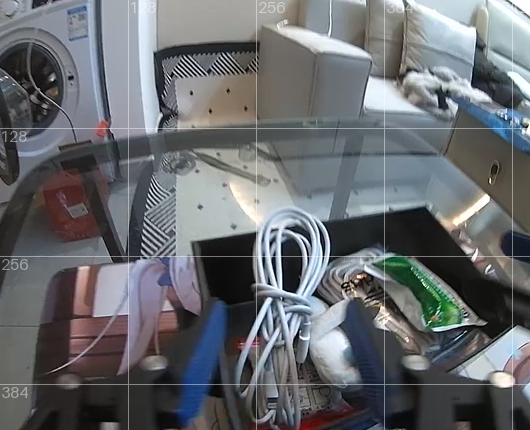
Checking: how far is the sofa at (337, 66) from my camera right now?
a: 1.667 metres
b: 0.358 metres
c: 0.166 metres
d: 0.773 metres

d

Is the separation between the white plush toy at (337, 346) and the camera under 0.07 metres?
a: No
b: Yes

a

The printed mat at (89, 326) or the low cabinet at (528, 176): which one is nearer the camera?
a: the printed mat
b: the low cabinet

a

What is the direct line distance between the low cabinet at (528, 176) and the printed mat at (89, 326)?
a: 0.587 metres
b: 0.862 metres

b

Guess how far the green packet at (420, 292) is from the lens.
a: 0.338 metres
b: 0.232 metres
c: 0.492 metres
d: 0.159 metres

d

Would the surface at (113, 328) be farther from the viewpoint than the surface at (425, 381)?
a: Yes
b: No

a

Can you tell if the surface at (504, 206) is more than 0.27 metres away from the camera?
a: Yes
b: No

a

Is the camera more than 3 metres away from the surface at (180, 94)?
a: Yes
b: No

b

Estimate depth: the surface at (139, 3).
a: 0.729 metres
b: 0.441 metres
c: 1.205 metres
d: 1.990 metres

a

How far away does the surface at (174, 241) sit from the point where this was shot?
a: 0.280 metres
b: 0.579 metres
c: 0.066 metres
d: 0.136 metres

a

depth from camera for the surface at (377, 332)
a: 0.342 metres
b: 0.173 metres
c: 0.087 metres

c

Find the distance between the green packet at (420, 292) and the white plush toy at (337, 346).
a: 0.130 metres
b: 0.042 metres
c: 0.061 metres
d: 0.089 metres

c

